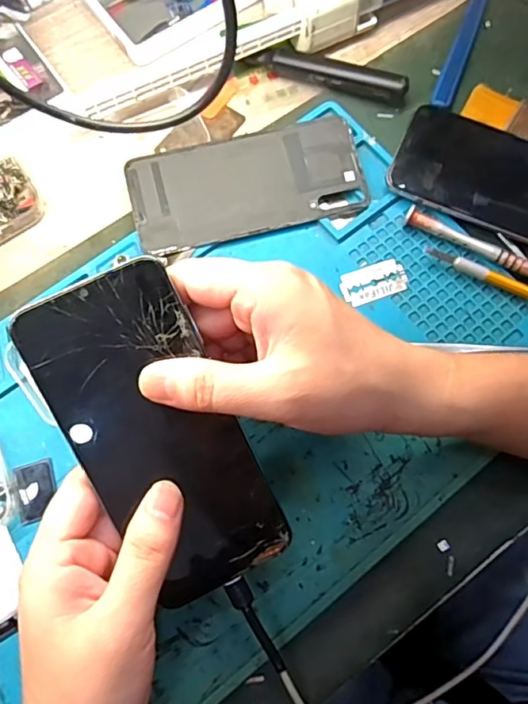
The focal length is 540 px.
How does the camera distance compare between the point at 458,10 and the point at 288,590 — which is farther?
the point at 458,10

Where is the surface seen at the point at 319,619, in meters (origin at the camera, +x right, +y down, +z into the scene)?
(0.030, 0.142, 0.286)

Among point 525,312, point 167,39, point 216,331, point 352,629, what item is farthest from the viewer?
point 167,39

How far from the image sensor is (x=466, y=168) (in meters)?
0.353

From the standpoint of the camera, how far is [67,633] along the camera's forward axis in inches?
8.35

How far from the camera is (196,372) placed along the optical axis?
227 mm

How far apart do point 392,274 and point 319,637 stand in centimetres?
21.5

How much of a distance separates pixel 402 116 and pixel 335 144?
0.055m

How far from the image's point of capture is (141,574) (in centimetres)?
22.1

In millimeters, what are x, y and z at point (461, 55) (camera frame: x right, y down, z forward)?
(143, -215, 391)

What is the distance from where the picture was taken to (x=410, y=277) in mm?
345

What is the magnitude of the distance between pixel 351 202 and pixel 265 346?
16.9 centimetres

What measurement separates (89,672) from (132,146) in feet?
1.064

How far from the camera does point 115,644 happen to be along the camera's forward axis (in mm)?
209

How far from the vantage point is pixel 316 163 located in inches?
14.15

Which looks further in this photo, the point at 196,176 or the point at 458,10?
the point at 458,10

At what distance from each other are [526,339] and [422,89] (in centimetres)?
19.5

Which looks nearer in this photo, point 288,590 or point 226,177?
point 288,590

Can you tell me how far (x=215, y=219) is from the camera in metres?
0.350

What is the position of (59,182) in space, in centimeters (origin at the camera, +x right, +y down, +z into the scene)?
(-14.1, -11.7, 37.3)

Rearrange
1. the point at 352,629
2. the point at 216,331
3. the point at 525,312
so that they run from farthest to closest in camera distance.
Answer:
the point at 525,312
the point at 352,629
the point at 216,331

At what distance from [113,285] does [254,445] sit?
0.126 m

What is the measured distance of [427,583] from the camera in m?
0.292
